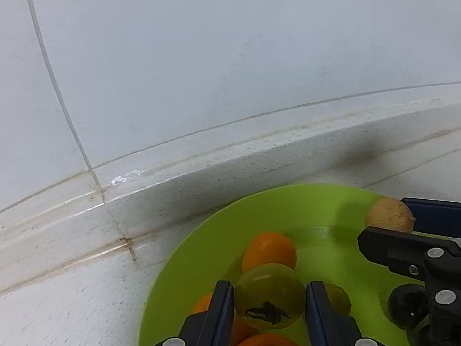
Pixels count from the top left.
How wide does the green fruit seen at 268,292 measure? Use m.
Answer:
0.027 metres.
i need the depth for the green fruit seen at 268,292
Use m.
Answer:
0.109 metres.
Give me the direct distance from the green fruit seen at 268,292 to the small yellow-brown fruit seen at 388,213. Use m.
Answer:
0.087 metres.
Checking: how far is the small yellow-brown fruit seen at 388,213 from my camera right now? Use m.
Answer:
0.157 metres.
